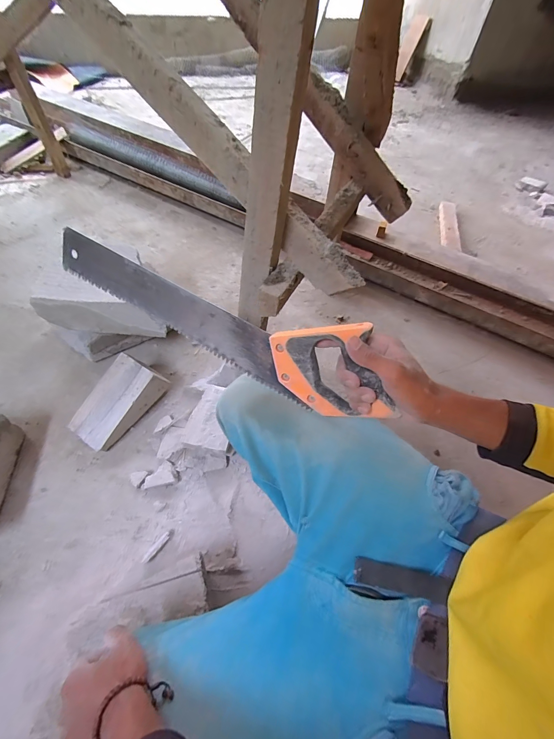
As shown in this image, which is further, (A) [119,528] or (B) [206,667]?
(A) [119,528]

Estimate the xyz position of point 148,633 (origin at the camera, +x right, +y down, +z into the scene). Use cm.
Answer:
(-15.8, 32.5, 40.7)

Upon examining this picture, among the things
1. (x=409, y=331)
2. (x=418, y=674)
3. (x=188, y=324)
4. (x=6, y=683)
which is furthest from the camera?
(x=409, y=331)

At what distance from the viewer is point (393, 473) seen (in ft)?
1.339

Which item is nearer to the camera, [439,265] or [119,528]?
[119,528]

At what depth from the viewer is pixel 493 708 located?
0.813ft

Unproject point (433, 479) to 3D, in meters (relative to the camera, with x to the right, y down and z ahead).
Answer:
(0.197, 0.138, 0.417)

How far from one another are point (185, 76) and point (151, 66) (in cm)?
193.3

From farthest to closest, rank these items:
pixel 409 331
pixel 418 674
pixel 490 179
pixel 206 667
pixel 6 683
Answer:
pixel 490 179 → pixel 409 331 → pixel 6 683 → pixel 206 667 → pixel 418 674

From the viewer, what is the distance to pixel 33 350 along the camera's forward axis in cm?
86.3

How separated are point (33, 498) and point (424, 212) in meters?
1.570

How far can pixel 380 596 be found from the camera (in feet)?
1.187

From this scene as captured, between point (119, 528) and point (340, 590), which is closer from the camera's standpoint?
point (340, 590)

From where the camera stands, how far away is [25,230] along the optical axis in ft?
3.725

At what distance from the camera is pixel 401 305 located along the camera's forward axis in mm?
1035

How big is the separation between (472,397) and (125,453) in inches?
26.37

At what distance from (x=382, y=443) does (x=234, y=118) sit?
191.1cm

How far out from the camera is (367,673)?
0.328 meters

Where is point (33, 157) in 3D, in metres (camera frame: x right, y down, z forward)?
(-1.010, -0.879, 1.371)

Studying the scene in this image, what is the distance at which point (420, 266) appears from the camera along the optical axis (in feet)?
3.389

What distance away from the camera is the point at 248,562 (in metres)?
0.619

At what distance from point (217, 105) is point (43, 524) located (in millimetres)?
2173

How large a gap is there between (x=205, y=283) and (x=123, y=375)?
44.0 centimetres
